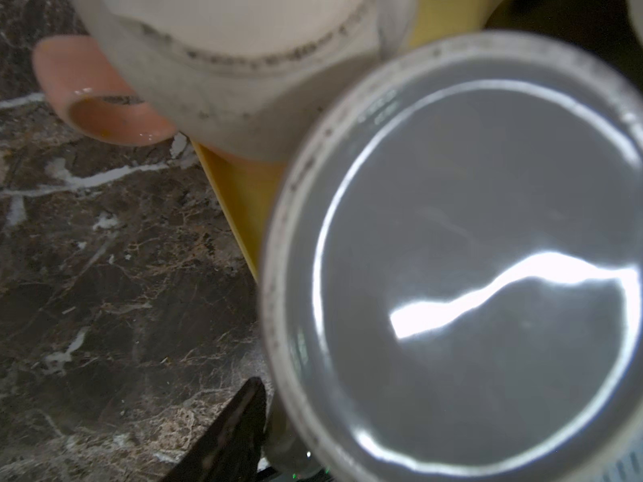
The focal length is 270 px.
Prompt: Suppose the picture is mirrored left-to-right. Is the cream mug at (236,71) then to the right or left of the handle at (76,76)?
Response: Left

Prompt: Which way must the camera pan, left or right, for the handle at (76,76) to arrive at the middle of the frame?
Response: Left

